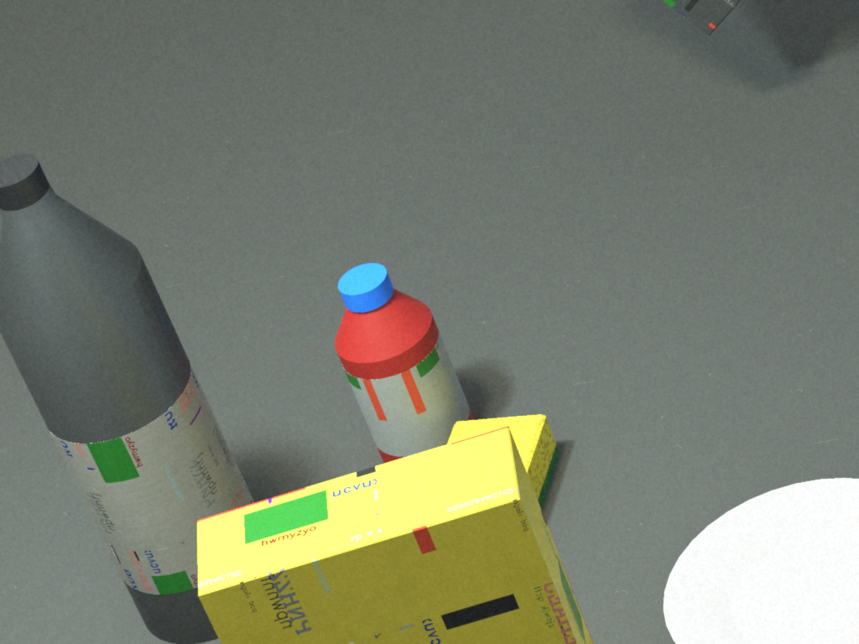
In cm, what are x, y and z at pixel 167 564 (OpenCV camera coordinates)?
(-14.9, 13.8, 180.6)

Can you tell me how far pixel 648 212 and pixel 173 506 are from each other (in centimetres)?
42.4

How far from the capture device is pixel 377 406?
6.153 ft

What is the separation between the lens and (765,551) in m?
1.74

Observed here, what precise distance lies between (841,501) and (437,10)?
719 mm

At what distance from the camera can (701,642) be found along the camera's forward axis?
1.69 metres

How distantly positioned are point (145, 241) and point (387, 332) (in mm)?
406

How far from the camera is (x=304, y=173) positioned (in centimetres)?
222.0

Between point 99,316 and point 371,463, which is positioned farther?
point 371,463

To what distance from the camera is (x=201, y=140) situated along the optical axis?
230.1cm

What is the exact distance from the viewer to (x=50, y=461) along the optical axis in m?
2.04

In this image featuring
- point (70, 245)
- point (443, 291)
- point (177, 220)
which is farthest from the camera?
point (177, 220)

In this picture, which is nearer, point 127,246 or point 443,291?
point 127,246

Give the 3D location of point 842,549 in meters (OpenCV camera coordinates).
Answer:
(0.224, 0.123, 1.722)

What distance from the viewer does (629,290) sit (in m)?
1.98

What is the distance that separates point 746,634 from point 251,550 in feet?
0.98

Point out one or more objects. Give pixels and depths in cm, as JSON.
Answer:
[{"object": "bottle", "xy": [114, 395], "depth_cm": 173.8}]

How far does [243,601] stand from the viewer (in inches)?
60.54
